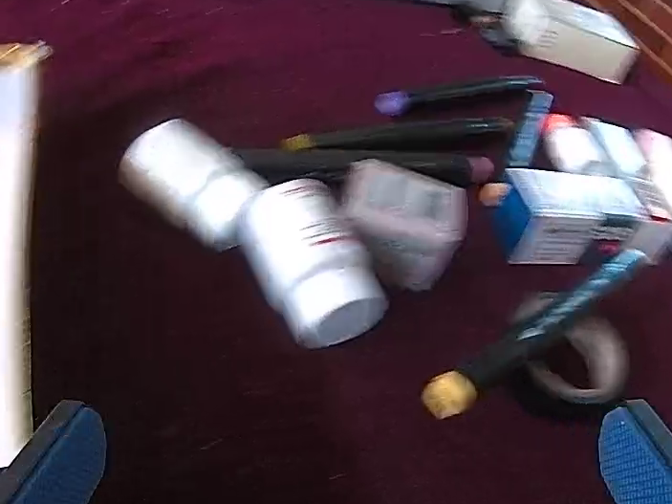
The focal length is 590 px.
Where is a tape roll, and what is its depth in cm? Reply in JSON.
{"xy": [579, 364], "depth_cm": 24.4}
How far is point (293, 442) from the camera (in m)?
0.191
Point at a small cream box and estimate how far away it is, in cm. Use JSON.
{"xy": [574, 34], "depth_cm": 46.1}
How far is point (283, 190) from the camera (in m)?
0.226
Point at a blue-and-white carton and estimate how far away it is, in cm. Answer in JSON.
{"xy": [574, 221], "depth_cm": 27.3}
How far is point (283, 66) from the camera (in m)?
0.362
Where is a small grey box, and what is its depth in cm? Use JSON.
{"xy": [407, 221], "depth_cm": 23.1}
